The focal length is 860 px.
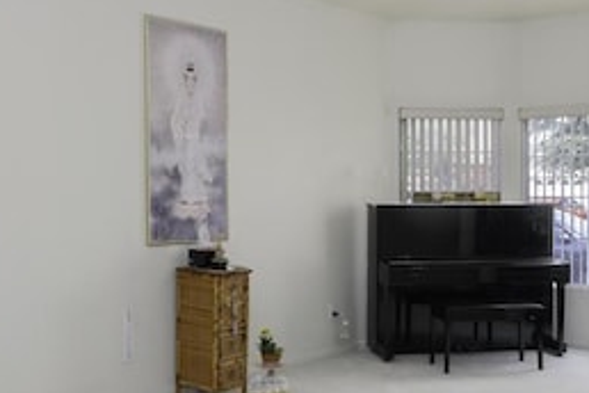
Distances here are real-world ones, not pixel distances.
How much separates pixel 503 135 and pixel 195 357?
142 inches

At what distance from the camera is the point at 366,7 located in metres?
6.87

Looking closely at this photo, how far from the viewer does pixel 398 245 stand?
6.47m

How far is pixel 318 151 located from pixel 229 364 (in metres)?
2.03

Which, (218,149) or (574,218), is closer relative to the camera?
(218,149)

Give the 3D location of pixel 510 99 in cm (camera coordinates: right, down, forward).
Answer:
(187, -84, 739)

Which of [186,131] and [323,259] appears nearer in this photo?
[186,131]

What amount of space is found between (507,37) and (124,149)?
12.7ft

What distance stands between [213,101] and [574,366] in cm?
327

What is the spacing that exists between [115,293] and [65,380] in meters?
0.56

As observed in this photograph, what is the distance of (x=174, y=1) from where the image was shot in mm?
5310

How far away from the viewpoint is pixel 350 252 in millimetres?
6908

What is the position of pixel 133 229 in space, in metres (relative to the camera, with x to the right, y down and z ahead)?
(-0.95, 0.19, 5.07)

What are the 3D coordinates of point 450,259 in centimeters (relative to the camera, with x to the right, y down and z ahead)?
(118, 47, 647)

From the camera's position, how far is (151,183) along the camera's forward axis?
5.16m

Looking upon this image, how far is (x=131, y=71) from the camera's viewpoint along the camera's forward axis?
5.05 m

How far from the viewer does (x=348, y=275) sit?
6.90 meters

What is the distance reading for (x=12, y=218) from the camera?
175 inches

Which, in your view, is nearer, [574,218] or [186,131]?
[186,131]

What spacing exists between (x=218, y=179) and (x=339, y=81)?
1611 mm

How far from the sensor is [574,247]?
714 centimetres
